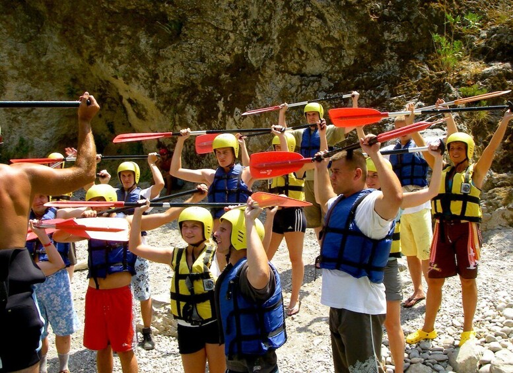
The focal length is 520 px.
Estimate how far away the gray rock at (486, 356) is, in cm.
425.4
